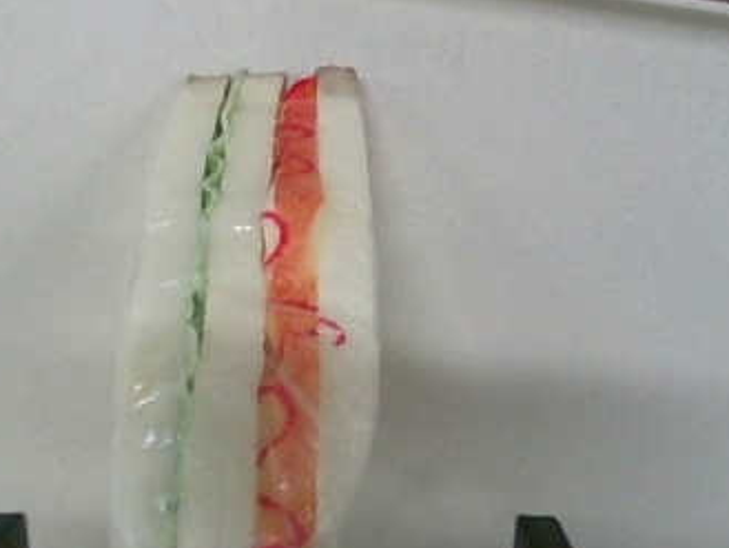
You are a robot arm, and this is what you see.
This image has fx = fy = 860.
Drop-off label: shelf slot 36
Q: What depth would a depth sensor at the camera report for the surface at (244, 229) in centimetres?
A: It's about 17.4 cm away.
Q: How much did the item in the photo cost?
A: I can't tell its price from the photo.
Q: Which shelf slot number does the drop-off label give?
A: The label gives shelf slot 36.
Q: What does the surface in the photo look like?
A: It is a plain, pale grey or off-white surface.
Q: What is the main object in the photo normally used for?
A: Eating, as a snack or meal
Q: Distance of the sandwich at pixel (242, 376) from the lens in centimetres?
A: I'd estimate 15.7 cm.
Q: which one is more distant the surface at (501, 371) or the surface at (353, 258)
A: The surface at (501, 371) is further.
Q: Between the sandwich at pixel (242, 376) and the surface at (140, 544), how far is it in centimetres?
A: 3.4 cm
